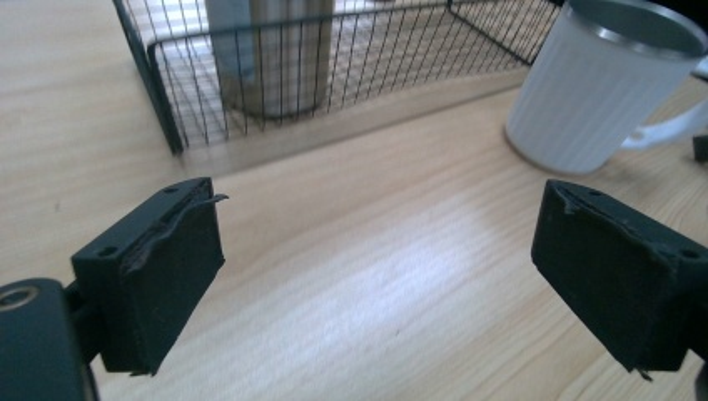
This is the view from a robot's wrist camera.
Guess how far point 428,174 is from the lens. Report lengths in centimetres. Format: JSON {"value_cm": 26.0}
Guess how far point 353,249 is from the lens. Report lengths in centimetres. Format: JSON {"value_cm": 21.2}
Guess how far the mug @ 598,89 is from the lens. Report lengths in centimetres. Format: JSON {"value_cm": 22.7}
